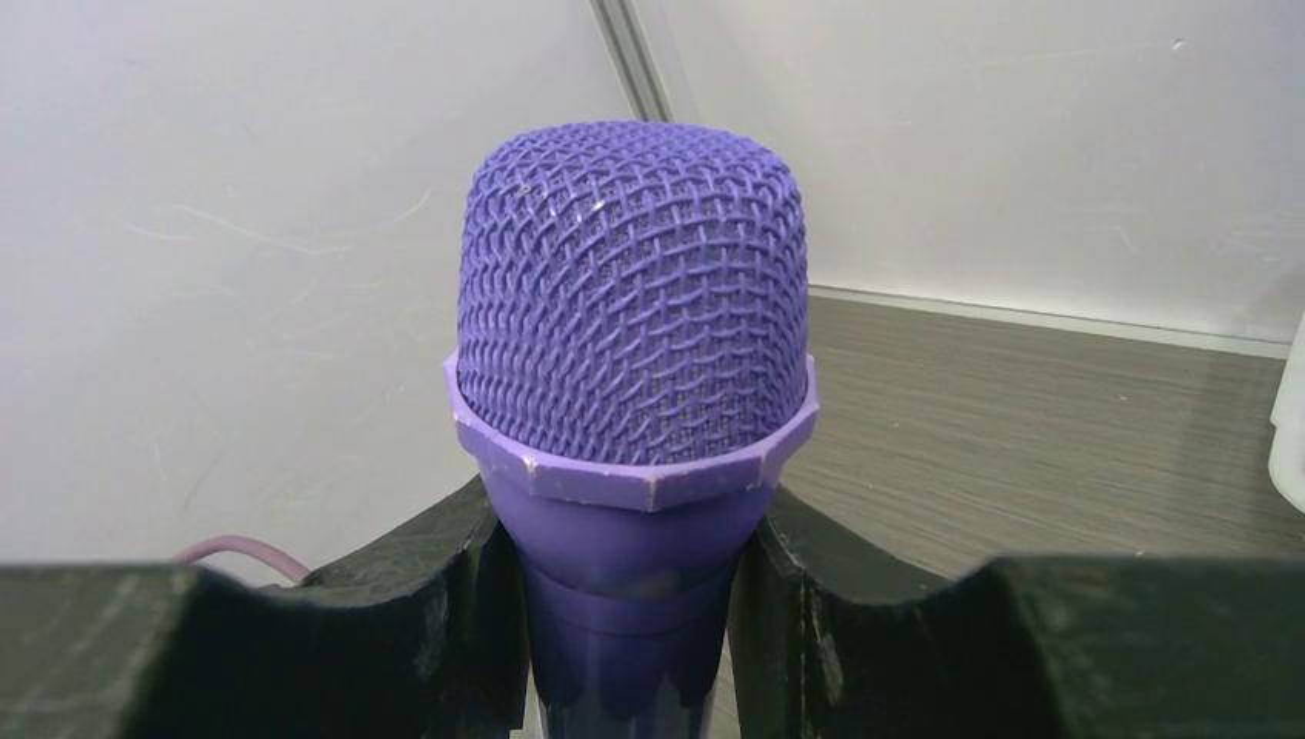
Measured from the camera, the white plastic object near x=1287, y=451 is thirty-five centimetres away.
